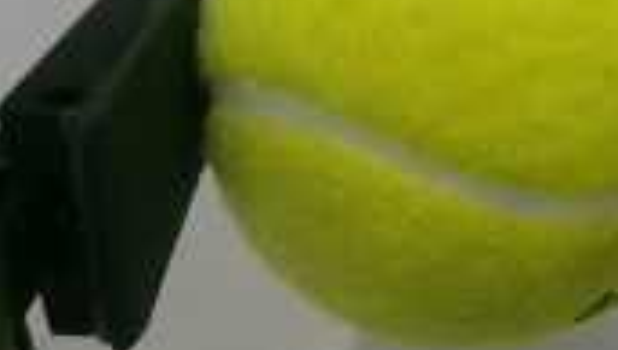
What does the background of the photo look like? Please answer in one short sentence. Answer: The background is a plain, pale grey surface without distinct features.
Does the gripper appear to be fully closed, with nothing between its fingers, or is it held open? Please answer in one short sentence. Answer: The gripper appears to be held open, as an object rests against its visible finger.
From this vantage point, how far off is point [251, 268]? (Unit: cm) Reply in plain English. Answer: The camera is 18.8 centimetres from point [251, 268].
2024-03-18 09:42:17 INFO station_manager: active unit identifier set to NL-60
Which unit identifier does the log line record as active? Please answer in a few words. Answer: Unit NL-60
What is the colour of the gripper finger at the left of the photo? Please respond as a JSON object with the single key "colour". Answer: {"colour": "black"}
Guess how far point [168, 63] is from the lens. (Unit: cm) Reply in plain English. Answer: About 9.1 centimetres from the camera.
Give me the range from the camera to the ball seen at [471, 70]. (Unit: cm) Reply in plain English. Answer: Estimated at 6.9 centimetres.
